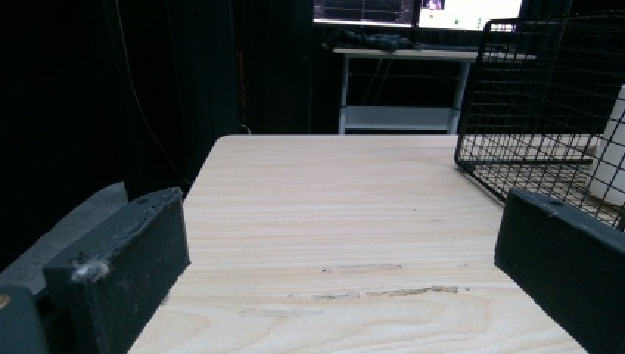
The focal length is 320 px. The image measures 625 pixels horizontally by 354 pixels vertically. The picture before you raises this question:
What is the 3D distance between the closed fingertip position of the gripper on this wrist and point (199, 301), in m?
0.13

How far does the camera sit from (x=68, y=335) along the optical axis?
5.2 cm

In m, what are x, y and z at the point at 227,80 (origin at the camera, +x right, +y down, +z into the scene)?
(-0.333, -0.379, 1.251)

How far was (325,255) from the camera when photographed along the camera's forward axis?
24.3cm

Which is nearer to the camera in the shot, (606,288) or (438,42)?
(606,288)

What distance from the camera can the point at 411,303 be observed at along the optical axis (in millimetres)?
200

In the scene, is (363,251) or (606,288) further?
(363,251)

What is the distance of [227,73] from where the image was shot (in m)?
1.24

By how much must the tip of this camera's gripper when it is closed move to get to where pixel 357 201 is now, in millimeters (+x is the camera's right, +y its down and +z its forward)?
(36, 17, 210)

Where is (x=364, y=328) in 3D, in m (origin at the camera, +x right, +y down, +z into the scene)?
(0.030, 0.086, 0.182)

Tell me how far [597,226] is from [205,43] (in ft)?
4.33

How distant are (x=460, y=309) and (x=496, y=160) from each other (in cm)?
31.4

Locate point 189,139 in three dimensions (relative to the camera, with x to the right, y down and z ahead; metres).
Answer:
(-0.510, -0.157, 1.321)

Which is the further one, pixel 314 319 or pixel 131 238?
pixel 314 319

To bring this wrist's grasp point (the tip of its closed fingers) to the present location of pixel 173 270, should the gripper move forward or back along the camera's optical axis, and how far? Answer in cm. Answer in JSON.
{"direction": "back", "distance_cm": 3.4}

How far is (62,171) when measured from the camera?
132.9 centimetres

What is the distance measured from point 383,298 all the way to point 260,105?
5.585ft

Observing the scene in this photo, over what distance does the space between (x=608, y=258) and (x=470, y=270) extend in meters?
0.18

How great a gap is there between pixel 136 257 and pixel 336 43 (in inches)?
72.16

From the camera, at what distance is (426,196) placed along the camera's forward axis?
0.34 meters

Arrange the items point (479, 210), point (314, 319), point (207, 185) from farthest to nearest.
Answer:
point (207, 185)
point (479, 210)
point (314, 319)

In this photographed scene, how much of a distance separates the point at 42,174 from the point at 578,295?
1.60 metres

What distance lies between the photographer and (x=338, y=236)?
10.50 inches

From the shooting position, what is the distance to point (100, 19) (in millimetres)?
1173

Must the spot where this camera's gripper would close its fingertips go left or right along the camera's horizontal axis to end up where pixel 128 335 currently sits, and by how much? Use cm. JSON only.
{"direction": "left", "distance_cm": 4.5}

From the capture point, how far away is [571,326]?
0.07 metres

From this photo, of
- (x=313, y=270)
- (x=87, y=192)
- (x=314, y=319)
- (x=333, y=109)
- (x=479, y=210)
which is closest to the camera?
(x=314, y=319)
